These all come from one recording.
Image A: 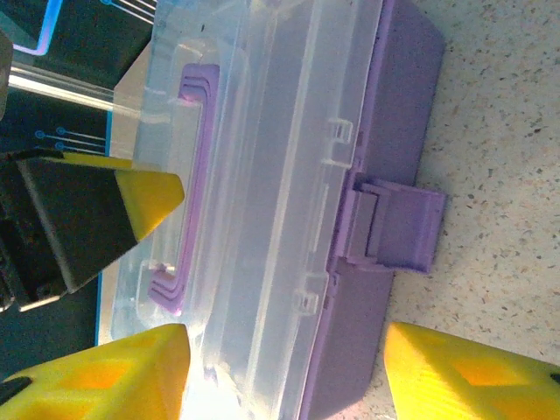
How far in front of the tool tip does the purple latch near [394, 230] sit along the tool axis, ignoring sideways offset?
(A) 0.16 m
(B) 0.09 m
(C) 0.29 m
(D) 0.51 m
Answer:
B
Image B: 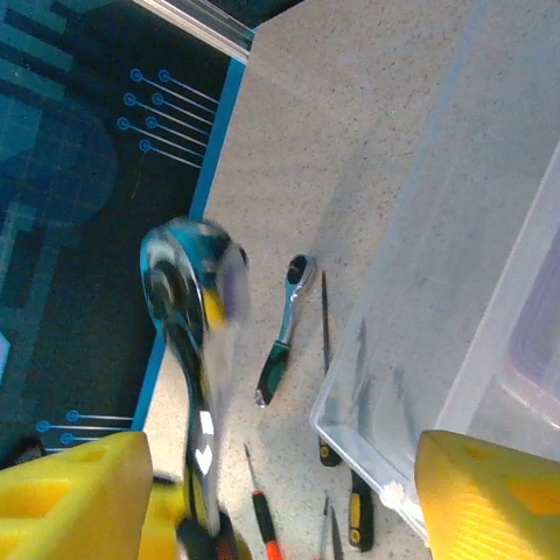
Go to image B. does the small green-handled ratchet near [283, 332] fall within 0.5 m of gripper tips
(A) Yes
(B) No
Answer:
A
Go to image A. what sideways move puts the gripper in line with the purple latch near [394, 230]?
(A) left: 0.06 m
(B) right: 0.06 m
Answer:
B
